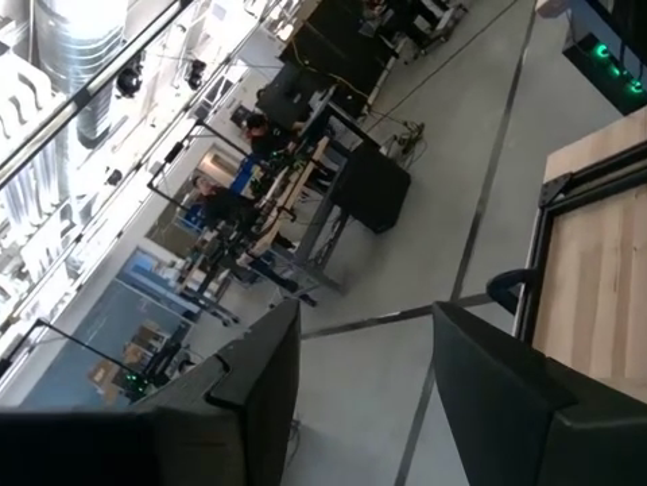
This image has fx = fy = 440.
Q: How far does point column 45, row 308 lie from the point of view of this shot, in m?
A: 4.163
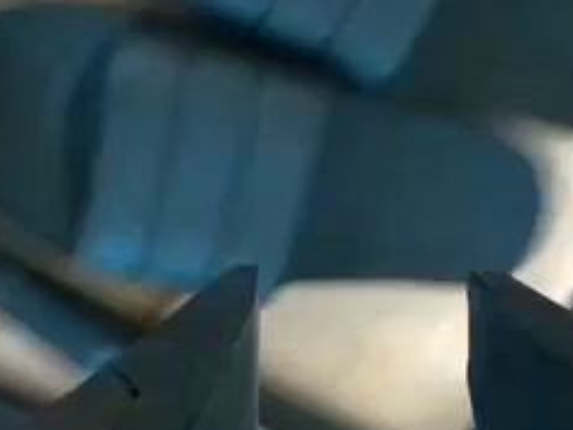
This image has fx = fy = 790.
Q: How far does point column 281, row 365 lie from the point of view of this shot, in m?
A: 0.394
